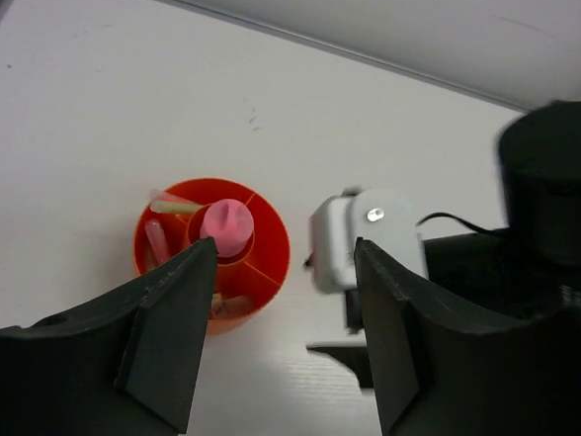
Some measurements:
Do we move right or left to line up with the orange bowl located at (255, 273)?
Answer:
Left
What distance along the pointing axis separates the jaws from the orange bowl?
Answer:
10.3 cm
